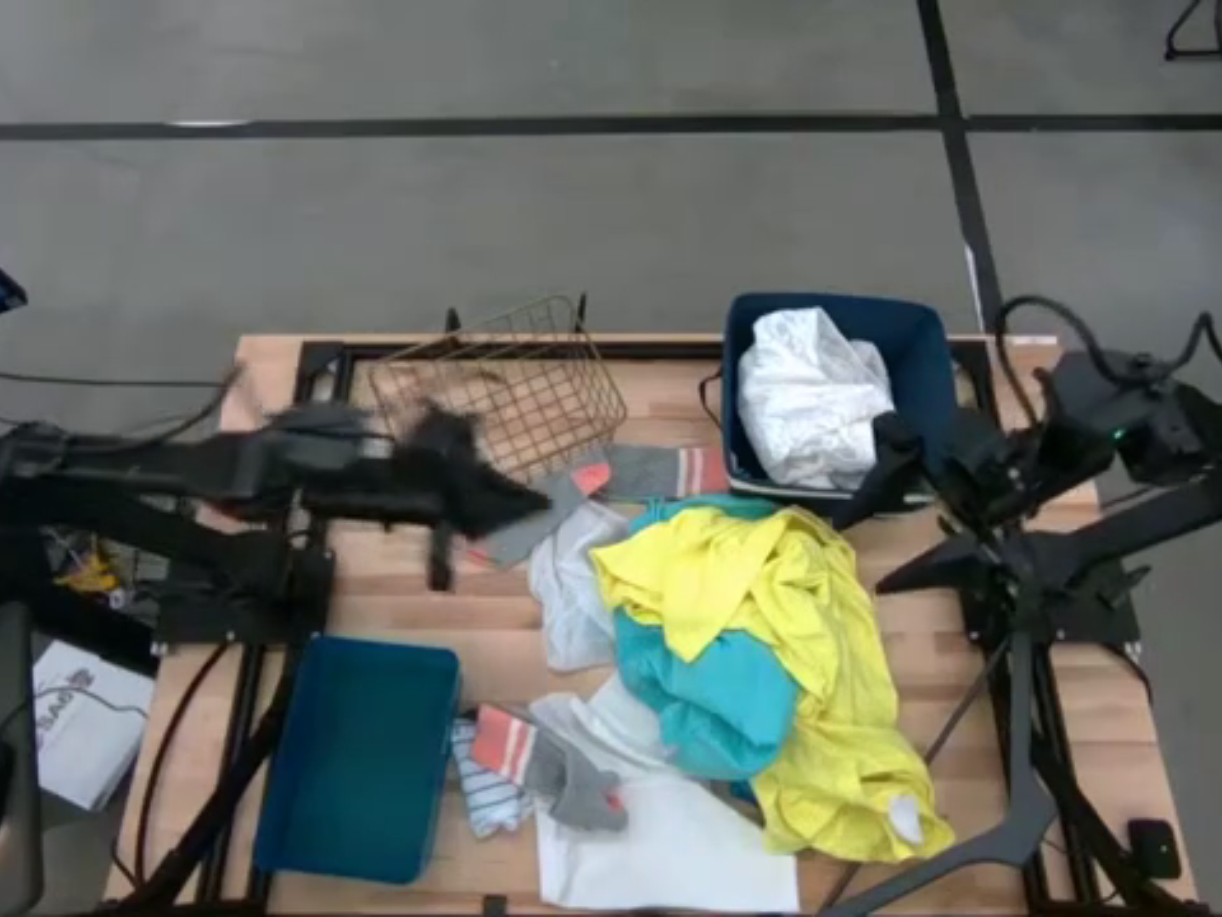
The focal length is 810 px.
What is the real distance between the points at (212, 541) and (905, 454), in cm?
71.4
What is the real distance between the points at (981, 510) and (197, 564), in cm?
78.1
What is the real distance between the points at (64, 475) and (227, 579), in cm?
24.8
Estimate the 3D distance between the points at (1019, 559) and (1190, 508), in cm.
38.6
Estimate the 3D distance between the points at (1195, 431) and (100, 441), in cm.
85.8
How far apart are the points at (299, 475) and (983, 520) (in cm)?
51.2
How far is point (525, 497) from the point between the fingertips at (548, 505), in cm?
2.3
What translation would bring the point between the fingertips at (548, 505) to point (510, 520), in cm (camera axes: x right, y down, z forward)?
-3.3, 1.3, -0.7
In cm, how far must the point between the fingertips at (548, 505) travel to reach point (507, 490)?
3.8
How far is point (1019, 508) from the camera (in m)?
0.592
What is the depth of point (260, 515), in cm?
67.5
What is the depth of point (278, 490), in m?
0.646
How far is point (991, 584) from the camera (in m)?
0.571
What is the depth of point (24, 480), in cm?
67.4
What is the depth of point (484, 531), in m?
0.712
